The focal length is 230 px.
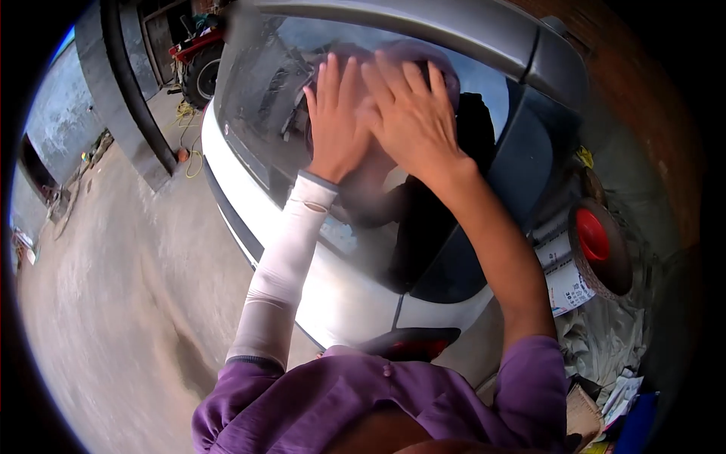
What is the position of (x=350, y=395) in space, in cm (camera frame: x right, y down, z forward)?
(-1.4, 17.6, 19.7)

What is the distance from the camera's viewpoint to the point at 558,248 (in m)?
1.277

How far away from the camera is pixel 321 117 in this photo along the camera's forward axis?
0.281 meters

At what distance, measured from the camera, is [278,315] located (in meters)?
0.291

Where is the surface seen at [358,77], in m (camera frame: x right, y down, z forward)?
(-0.007, -0.185, 0.241)

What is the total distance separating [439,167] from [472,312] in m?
0.424

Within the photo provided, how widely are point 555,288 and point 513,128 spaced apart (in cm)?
152.0

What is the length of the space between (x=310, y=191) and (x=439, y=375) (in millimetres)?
301

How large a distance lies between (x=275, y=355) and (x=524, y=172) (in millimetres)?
379

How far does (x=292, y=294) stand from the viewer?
0.315m

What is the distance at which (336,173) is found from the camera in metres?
0.295

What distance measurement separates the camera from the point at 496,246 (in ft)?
0.742

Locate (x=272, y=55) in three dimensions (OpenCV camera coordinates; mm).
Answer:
(-172, -322, 317)

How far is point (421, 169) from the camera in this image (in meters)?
0.237

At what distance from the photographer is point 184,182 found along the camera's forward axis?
1688 mm

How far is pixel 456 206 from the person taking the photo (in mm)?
234
